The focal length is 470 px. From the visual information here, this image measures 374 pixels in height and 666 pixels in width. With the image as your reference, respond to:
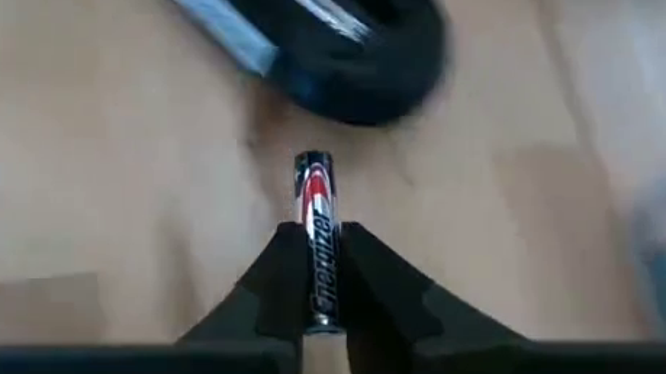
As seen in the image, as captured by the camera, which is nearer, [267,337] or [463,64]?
[267,337]

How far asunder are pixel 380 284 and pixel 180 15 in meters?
0.112

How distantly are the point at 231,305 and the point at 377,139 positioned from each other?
0.094m

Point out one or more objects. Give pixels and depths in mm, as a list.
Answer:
- red-and-black AAA battery (312, 199): 103 mm

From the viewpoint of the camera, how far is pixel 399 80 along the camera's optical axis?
0.140 meters

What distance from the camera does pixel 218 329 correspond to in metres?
0.059

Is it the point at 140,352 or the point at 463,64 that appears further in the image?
the point at 463,64

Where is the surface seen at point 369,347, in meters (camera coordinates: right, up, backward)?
(0.005, -0.025, -0.076)

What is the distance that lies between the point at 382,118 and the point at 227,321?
0.302 feet

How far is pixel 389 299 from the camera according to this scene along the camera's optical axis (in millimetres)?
70

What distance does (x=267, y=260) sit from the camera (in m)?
0.082

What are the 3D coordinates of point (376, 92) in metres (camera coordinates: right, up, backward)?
(0.012, 0.027, -0.136)

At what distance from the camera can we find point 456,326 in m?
0.064

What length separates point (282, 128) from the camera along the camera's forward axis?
0.142 m

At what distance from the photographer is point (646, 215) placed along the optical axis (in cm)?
17.1

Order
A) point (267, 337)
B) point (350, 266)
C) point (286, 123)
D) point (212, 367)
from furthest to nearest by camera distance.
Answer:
point (286, 123) → point (350, 266) → point (267, 337) → point (212, 367)

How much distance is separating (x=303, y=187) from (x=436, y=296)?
0.141 ft

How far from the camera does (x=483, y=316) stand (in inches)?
2.66
